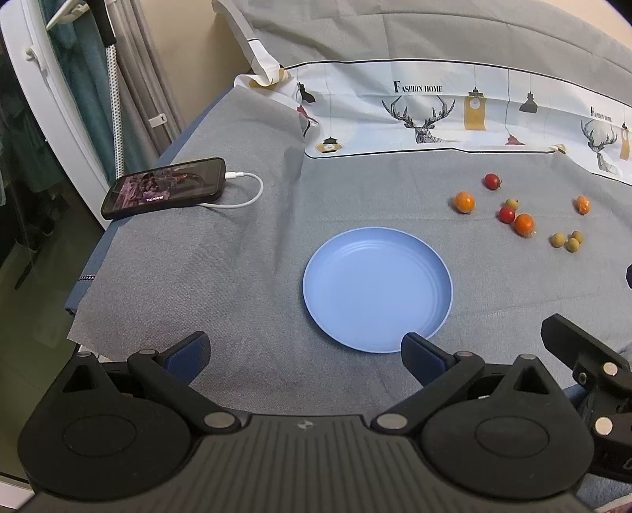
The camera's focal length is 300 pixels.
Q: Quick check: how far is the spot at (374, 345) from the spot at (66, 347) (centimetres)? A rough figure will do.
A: About 104 cm.
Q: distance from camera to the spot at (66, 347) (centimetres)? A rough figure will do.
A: About 75 cm.
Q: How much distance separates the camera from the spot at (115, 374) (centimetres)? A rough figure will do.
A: About 8 cm.
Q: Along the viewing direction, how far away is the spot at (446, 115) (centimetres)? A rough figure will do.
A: About 60 cm.
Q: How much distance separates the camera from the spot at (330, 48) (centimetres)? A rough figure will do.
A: About 53 cm.
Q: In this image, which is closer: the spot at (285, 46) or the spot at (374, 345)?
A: The spot at (374, 345).
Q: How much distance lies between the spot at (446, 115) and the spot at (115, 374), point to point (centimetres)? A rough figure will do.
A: About 78 cm.
